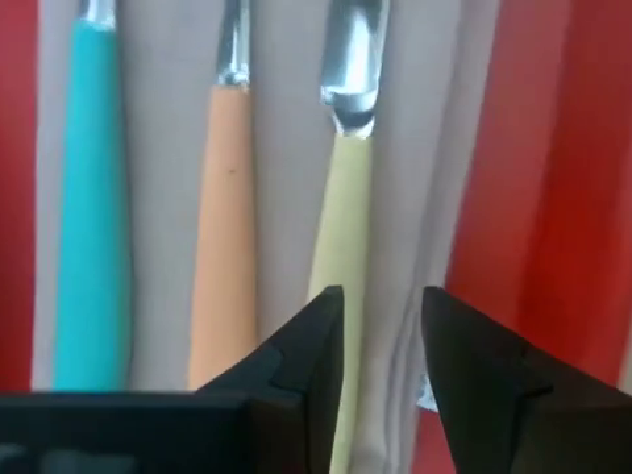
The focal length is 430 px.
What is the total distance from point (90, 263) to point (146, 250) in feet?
0.050

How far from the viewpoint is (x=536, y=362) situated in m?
0.065

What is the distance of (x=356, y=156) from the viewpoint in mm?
107

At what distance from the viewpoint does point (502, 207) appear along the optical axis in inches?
4.13

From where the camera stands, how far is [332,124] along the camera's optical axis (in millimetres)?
109

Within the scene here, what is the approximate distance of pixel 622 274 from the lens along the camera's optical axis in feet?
0.322

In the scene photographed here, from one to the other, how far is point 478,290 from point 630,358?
5.2cm

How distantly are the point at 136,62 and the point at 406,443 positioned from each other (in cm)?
12.8

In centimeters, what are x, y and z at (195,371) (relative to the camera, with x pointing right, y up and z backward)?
(-3.4, -3.8, -12.1)

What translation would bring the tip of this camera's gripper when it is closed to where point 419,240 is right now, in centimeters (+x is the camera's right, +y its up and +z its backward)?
(0.9, 1.7, -0.1)

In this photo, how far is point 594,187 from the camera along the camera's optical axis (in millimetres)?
97

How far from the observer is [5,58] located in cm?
12.9

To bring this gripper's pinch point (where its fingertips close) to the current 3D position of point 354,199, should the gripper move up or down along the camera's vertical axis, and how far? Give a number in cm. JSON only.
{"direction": "up", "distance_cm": 2.8}

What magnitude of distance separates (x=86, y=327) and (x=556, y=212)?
0.428 ft

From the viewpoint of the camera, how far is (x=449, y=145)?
104mm

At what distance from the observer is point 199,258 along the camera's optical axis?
0.120 metres

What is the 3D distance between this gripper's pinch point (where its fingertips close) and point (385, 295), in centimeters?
0.5

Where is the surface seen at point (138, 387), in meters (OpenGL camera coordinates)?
(-0.053, -0.045, -0.131)

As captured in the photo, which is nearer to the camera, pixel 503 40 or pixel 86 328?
pixel 503 40

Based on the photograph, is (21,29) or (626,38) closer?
(626,38)

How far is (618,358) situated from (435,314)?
5.5 centimetres

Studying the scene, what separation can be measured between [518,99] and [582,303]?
5.3 cm

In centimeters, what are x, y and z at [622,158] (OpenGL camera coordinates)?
(7.2, 1.8, -9.3)

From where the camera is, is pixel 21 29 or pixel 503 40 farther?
pixel 21 29

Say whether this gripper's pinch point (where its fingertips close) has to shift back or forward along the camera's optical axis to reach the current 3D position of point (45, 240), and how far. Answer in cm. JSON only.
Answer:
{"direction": "forward", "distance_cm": 2.5}
